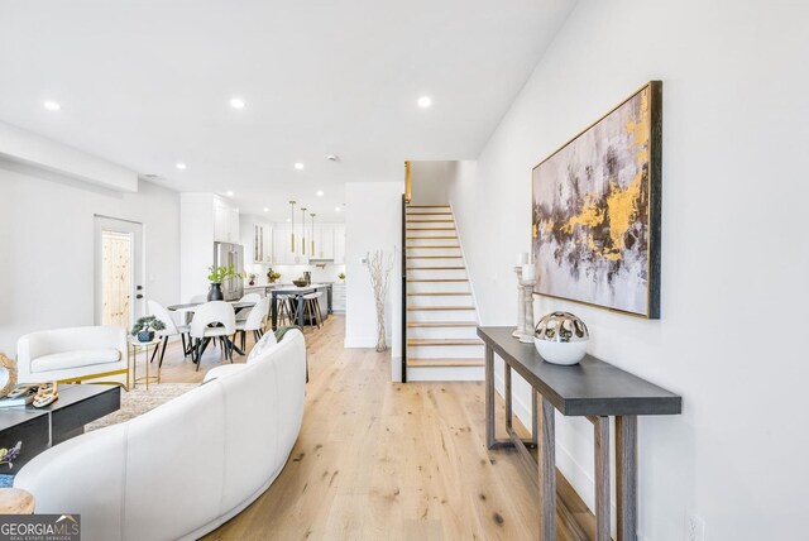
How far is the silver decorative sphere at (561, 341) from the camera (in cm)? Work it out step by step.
Endpoints: (533, 338), (589, 338)
True size ≈ 26.1 cm
Size in the image = 589 - 533 = 56 px
Focal length ≈ 360 px
Depth = focal length × true size / size in the image = 360 × 26.1 / 56 = 167.8 cm
